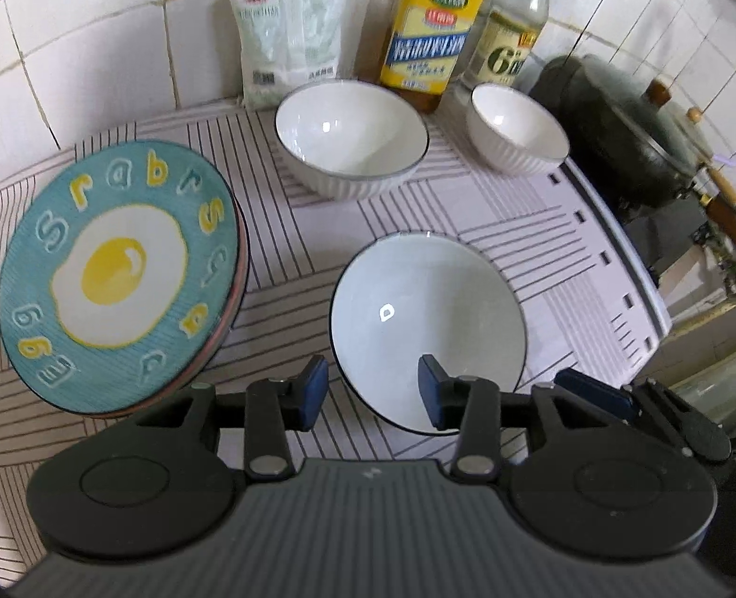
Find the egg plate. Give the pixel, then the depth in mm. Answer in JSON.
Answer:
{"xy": [120, 273], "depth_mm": 201}

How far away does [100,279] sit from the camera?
0.641ft

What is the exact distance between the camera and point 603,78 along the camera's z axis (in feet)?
1.151

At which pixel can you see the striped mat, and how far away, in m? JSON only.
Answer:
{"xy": [508, 216], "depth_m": 0.322}

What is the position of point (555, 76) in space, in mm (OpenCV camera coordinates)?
(340, -396, 479)

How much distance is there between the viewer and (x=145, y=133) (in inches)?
10.83

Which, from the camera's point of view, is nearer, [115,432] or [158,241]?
[115,432]

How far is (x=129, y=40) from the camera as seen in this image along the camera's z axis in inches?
7.96

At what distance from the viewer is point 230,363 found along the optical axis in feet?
0.714

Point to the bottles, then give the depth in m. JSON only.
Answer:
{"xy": [430, 46], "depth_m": 0.277}

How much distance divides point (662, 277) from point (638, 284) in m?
0.393

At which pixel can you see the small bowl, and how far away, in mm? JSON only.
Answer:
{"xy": [517, 129], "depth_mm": 351}

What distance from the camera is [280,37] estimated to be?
9.49 inches

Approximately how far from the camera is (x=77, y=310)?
0.183m

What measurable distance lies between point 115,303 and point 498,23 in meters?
0.438

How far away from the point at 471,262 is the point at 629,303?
261 millimetres

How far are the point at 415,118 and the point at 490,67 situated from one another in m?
0.164

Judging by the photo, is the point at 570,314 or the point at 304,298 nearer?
the point at 304,298

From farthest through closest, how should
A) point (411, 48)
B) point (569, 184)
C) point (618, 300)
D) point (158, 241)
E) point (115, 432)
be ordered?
point (569, 184) → point (618, 300) → point (411, 48) → point (158, 241) → point (115, 432)

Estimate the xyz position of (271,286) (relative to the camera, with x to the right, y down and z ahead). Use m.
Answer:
(-0.068, -0.009, 0.245)

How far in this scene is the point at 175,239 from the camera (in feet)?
0.715
